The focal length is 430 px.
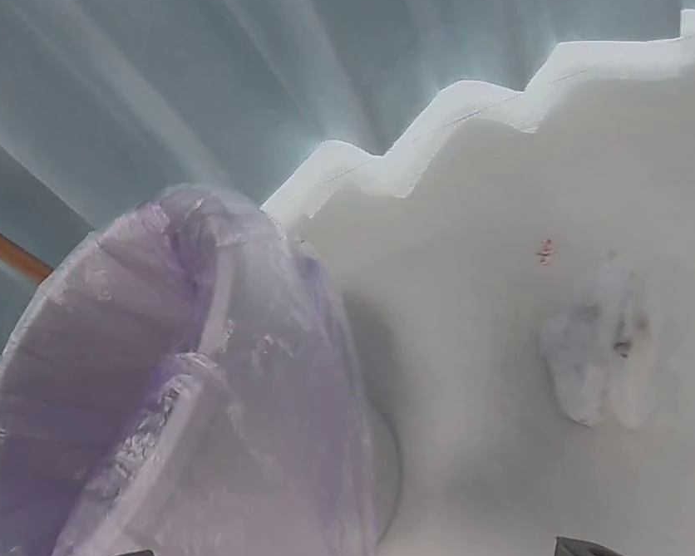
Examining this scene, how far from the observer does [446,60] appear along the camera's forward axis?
0.565 meters

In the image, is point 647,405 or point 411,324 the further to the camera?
point 411,324

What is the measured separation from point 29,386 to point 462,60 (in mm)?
614

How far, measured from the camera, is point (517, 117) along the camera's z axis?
53.6 centimetres

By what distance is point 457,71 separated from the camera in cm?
57.7

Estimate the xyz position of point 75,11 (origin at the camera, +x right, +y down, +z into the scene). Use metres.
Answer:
(-0.287, -0.294, 0.385)

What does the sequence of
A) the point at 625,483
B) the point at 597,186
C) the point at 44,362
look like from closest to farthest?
the point at 625,483 < the point at 44,362 < the point at 597,186

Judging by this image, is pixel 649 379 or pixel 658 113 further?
pixel 658 113

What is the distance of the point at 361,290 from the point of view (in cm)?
47.5

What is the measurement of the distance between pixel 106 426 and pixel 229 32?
0.468 metres

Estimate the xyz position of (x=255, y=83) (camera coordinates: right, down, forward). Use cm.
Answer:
(-12.0, -25.8, 54.8)

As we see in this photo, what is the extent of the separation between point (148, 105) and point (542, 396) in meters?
0.528

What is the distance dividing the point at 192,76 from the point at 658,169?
0.532 m

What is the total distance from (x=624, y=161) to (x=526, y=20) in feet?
0.700

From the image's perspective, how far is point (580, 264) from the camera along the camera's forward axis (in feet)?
1.197

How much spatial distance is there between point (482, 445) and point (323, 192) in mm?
434

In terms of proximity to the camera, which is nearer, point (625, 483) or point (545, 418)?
point (625, 483)

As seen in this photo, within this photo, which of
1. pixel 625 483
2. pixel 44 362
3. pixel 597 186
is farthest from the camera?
pixel 597 186

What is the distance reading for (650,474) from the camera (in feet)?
0.743

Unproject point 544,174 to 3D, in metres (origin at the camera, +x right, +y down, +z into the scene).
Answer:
(0.216, -0.119, 0.453)

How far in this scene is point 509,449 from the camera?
0.295m

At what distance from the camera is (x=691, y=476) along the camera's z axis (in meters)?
0.213

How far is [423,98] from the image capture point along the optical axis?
576mm
